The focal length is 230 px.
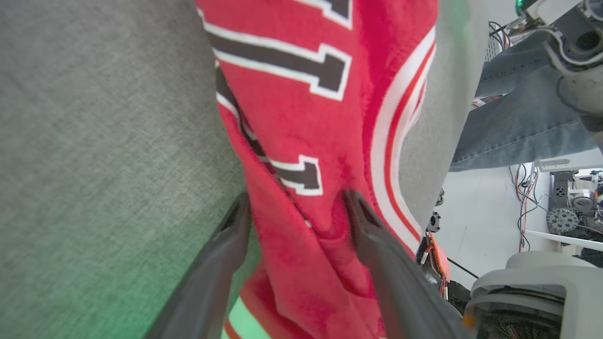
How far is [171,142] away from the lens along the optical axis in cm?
9.4

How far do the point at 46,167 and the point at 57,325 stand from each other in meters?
0.05

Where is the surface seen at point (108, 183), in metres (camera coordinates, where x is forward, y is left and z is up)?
(0.083, 0.070, -0.007)

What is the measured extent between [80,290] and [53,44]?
0.09m

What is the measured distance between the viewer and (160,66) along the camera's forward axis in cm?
9.2

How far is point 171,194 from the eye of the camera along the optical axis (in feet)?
0.30

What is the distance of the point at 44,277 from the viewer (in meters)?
0.07

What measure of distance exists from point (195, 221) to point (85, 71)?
6.9cm

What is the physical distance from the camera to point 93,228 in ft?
0.26

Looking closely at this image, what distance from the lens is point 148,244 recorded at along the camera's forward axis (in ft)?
0.29

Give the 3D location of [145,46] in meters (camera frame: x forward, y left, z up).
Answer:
(0.090, 0.061, 0.047)

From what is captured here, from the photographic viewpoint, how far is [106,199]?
0.270ft

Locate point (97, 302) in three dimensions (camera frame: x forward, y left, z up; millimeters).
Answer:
(80, 73, -50)

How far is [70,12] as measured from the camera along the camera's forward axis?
3.07 inches

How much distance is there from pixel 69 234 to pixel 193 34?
0.09 m

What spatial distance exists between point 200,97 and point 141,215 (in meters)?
0.05

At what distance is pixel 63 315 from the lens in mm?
75
